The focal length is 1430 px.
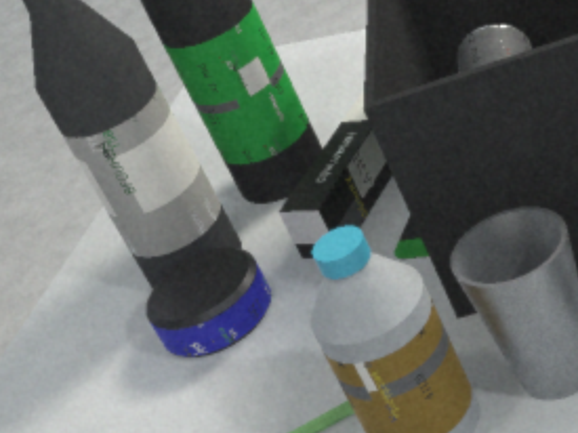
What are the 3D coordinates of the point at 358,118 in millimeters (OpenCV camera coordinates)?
(53, -75, 1108)

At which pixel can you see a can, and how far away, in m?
[209,301], 1.009 m

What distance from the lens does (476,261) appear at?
837mm

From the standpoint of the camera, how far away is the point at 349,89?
4.114 feet

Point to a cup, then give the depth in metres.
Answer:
[532,303], 0.789 metres

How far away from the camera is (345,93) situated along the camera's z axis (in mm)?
1251

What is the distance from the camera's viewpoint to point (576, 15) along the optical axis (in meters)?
1.08

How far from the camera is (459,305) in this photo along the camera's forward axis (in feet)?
3.06

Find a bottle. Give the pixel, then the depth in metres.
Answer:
[112, 114], 1.011 metres

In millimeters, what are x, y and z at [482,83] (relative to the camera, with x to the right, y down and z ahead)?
(113, -78, 836)

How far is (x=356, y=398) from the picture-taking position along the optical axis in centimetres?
82.6

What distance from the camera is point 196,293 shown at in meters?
1.02

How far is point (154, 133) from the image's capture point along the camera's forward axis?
1032 millimetres
